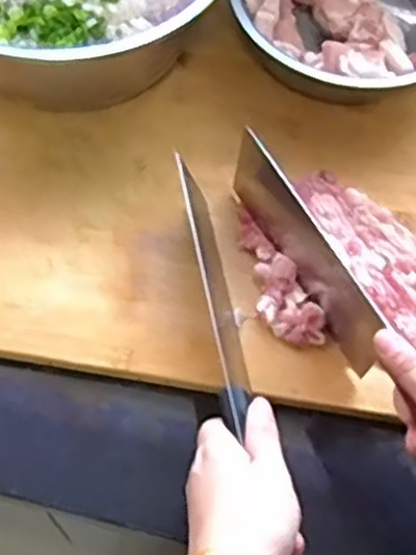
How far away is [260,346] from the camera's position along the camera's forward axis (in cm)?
53.9

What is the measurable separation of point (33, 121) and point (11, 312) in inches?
6.85

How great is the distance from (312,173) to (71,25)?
9.38 inches

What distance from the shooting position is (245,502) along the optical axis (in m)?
0.390

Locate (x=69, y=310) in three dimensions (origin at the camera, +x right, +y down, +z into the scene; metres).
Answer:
(-0.102, 0.024, 0.540)

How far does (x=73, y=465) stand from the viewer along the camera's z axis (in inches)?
20.37

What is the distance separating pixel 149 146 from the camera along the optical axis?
23.98 inches

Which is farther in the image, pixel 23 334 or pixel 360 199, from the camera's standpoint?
pixel 360 199

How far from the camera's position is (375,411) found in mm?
524

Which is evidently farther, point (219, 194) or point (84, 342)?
point (219, 194)

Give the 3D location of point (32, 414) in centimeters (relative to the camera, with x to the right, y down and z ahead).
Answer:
(-12.3, 9.6, 52.0)

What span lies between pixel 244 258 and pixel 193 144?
0.115 metres

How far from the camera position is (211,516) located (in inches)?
15.24

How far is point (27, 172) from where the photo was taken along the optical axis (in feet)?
1.938

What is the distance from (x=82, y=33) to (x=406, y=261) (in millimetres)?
324

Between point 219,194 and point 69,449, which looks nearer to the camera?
point 69,449

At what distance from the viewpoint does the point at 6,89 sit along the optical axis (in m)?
0.613

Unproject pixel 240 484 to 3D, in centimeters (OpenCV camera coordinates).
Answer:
(1.7, 10.9, 39.9)

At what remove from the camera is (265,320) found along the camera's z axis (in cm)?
54.1

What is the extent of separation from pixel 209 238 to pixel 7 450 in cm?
21.3

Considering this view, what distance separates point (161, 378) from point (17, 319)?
11.3cm
